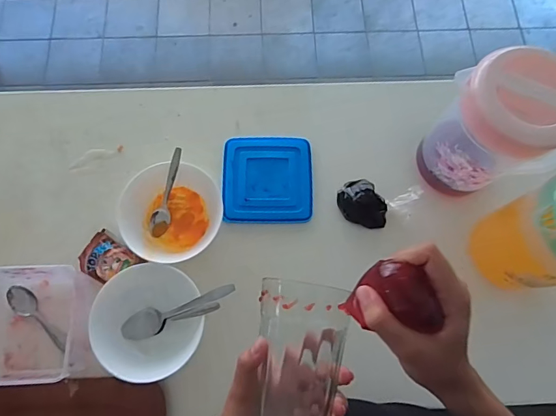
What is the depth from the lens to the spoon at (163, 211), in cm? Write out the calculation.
Edge pixels: (181, 151), (153, 237)
True size across the view ~ 13.4 cm
Apparent size = sqrt((181 - 153)**2 + (237 - 151)**2) = 90 px
Focal length ~ 430 px
Distance from the camera = focal length * true size / apparent size = 430 * 13.4 / 90 = 64.0 cm
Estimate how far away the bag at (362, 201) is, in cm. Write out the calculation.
Edge pixels: (336, 204), (387, 204)
True size across the view ~ 7.6 cm
Apparent size = 387 - 336 = 51 px
Distance from the camera = focal length * true size / apparent size = 430 * 7.6 / 51 = 64.1 cm
